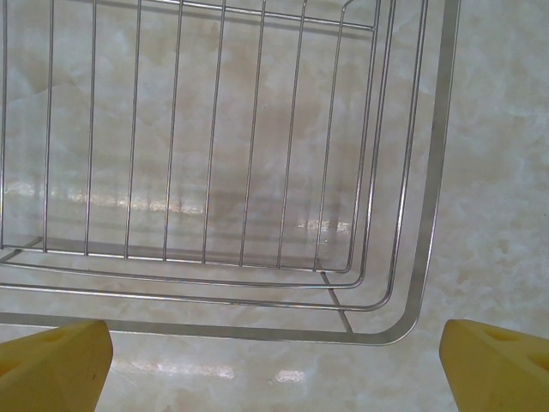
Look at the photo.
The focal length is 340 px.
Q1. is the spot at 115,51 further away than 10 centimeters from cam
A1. Yes

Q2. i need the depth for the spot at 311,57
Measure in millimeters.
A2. 283

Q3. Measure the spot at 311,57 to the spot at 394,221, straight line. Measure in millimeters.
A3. 159

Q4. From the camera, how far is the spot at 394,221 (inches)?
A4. 11.9

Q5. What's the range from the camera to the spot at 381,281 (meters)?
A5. 0.306

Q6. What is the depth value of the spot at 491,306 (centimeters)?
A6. 31.8

